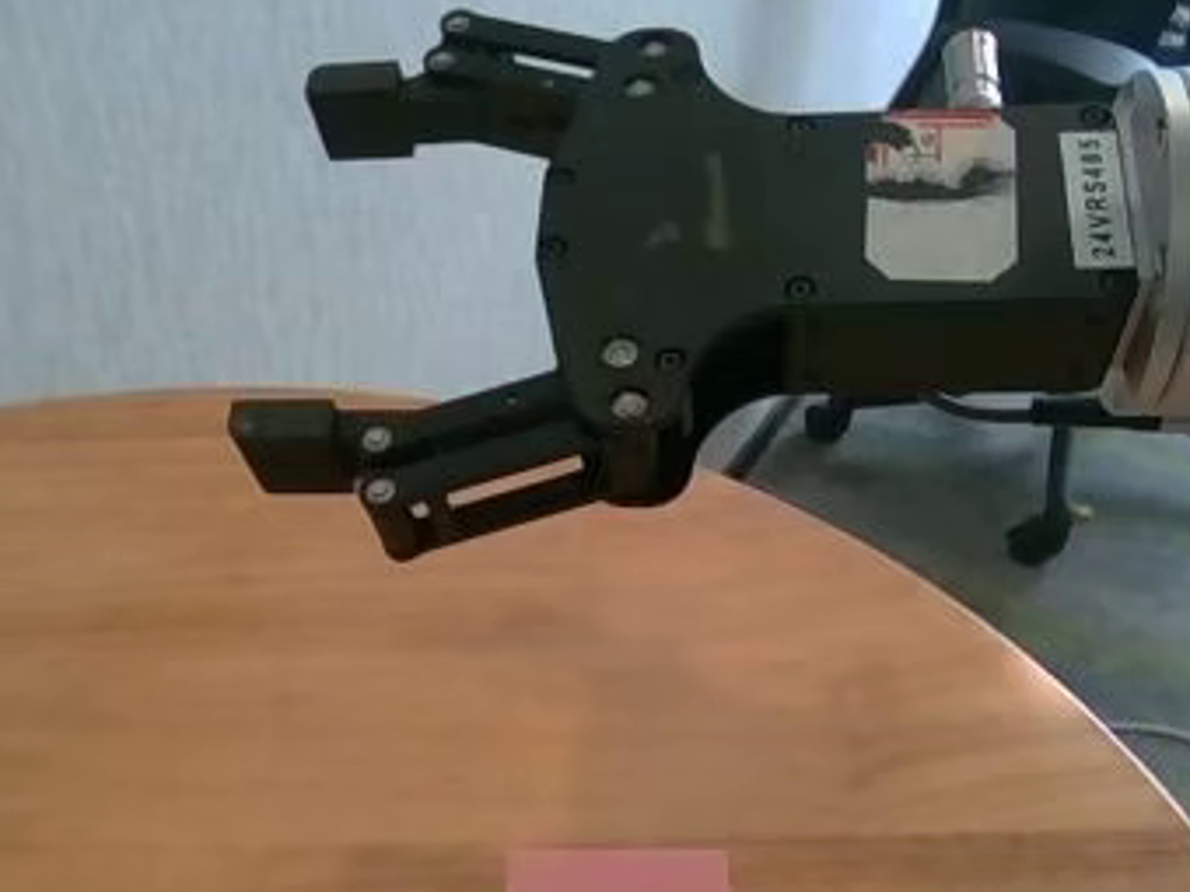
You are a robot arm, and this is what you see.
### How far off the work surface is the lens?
The lens's height over the work surface is 267 mm.

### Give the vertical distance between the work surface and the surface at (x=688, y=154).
Measured up from the work surface, the surface at (x=688, y=154) is at 178 mm.

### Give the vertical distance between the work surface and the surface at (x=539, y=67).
The surface at (x=539, y=67) is 182 mm above the work surface.

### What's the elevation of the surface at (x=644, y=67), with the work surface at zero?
The surface at (x=644, y=67) is 185 mm above the work surface.

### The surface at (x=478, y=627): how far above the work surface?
Relative to the work surface, the height of the surface at (x=478, y=627) is 0 mm.

